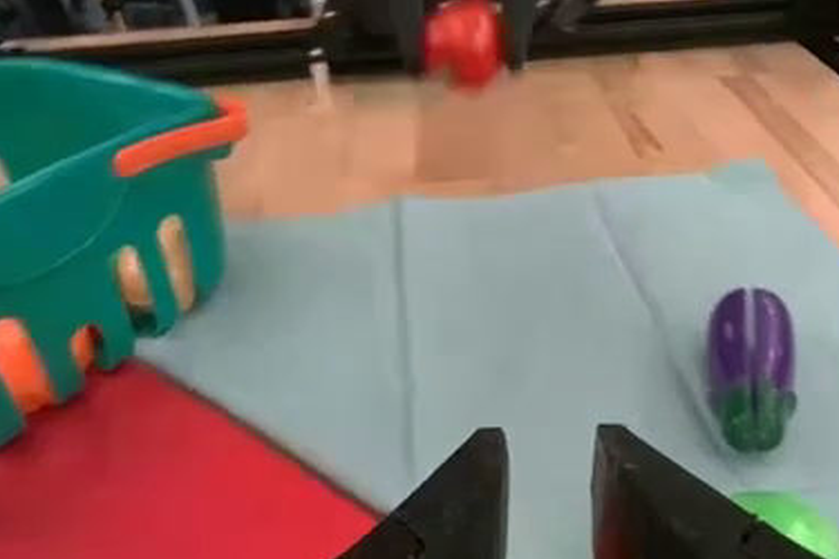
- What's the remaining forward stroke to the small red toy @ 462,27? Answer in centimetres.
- 12 cm
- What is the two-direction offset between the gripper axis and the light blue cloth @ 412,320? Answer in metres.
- left 0.04 m / down 0.05 m
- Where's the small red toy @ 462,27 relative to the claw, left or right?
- left
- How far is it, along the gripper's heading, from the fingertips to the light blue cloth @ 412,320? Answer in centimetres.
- 22 cm
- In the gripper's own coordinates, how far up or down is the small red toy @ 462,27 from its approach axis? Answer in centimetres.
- up 7 cm
